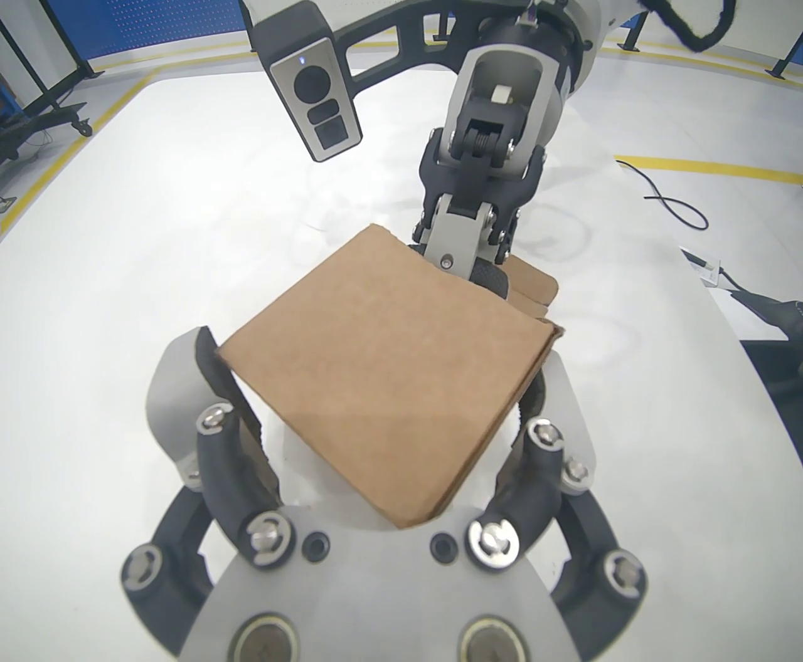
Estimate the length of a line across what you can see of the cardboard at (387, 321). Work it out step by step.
True size ≈ 8.3 cm
Endpoints: (324, 261), (499, 426)
Size in the image = √((499 - 324)² + (426 - 261)²) = 241 px
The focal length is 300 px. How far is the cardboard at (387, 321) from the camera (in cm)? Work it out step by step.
Distance = focal length × true size / size in the image = 300 × 8.3 / 241 = 10.3 cm
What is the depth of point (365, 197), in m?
0.264
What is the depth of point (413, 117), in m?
0.337
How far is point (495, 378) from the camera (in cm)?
9.3
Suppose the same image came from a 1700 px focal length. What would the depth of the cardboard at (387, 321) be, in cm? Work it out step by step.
Distance = focal length × true size / size in the image = 1700 × 8.3 / 241 = 58.5 cm
